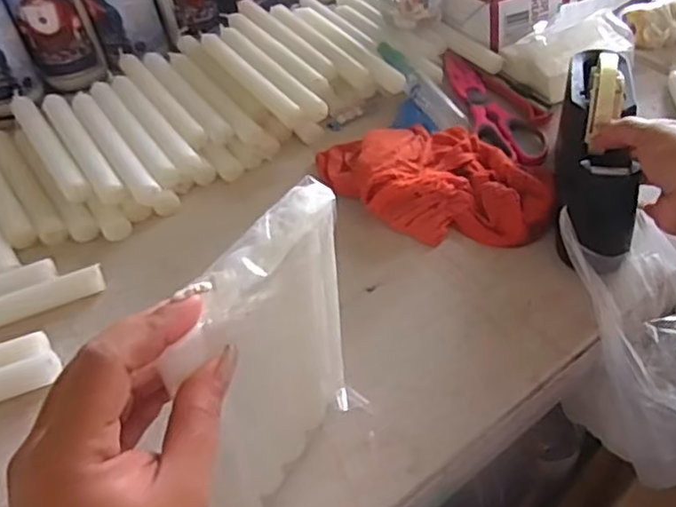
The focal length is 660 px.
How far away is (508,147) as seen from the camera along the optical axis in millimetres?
638

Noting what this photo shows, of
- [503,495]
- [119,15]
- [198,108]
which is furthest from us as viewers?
[503,495]

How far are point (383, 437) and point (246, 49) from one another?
46.4 centimetres

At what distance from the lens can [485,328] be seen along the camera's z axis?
50.8 cm

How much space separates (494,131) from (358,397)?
323 millimetres

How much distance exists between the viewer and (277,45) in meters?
0.72

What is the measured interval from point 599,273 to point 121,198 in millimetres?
423

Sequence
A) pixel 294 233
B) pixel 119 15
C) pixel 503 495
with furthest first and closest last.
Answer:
pixel 503 495 → pixel 119 15 → pixel 294 233

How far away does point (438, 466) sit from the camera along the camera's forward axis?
0.45 m

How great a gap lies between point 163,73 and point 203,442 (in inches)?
22.43

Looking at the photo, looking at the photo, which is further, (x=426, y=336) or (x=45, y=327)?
(x=45, y=327)

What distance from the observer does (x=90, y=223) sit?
0.63 metres

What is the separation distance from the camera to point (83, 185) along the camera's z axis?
2.084 feet

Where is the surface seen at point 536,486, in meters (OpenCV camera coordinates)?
(0.273, 0.316, 0.905)

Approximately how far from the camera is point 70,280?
0.58m

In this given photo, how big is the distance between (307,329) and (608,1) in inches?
19.40

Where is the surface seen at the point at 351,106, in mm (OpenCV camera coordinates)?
(16, -159, 706)

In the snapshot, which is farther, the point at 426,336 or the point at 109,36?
the point at 109,36

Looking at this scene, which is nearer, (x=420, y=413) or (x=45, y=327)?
(x=420, y=413)

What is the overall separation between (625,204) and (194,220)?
0.39 meters

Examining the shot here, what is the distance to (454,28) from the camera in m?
0.75

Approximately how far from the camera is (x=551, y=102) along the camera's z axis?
2.190 feet

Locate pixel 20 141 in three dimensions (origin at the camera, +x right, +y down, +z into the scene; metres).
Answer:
(-0.320, -0.118, 0.728)
